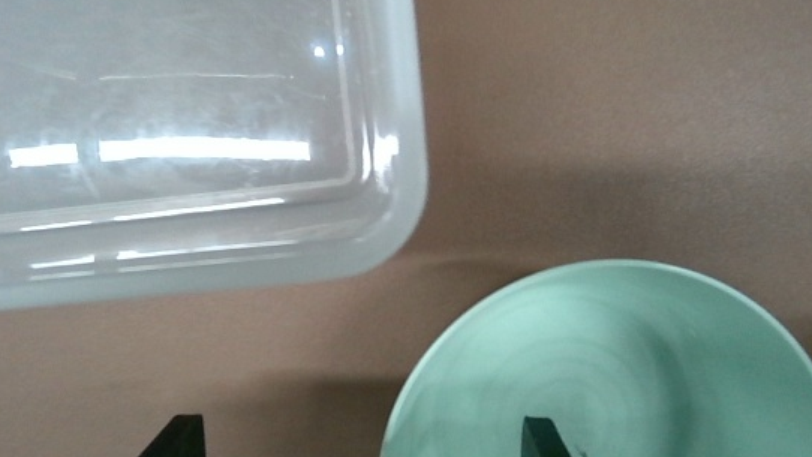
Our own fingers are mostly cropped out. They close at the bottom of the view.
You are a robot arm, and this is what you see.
**Question:** Shift needed to aim at the box at 390,192, excluding any forward motion?
**Answer:** Right by 0.9 cm, up by 7.5 cm.

**Question:** Homework: given the wrist camera view, must the robot's hand move up or down to point directly at the bowl at 662,379?
**Answer:** Up.

**Question:** If the gripper were to line up with the bowl at 662,379, would it shift left or right?
**Answer:** Right.

